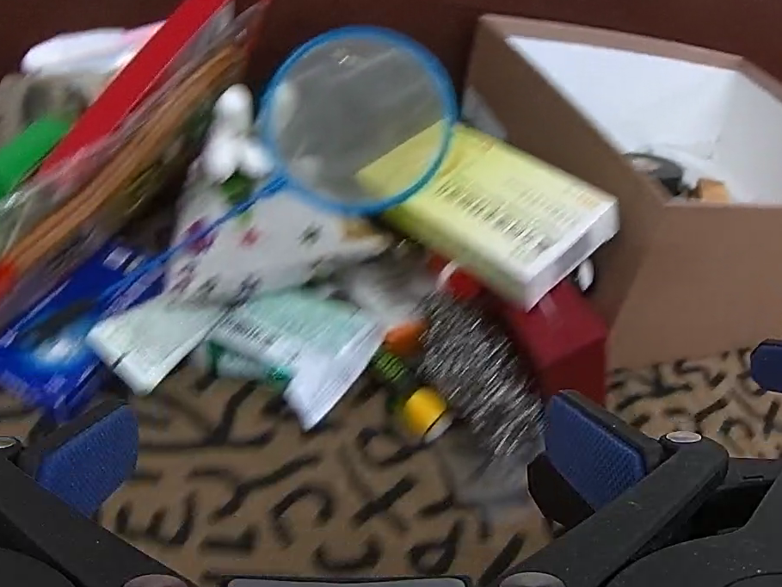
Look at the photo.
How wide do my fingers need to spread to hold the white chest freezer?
not in view
